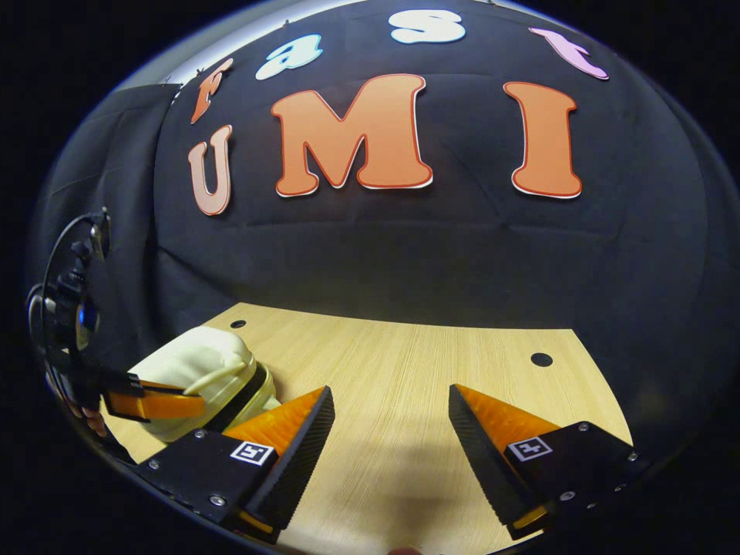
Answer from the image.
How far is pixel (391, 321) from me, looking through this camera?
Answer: approximately 65 centimetres
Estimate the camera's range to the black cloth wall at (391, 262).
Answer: approximately 55 centimetres
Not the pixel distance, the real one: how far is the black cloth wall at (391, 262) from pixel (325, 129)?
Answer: approximately 38 centimetres
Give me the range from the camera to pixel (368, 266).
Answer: approximately 58 centimetres
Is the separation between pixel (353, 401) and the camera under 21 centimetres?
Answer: no
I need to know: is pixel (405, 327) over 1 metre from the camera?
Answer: no
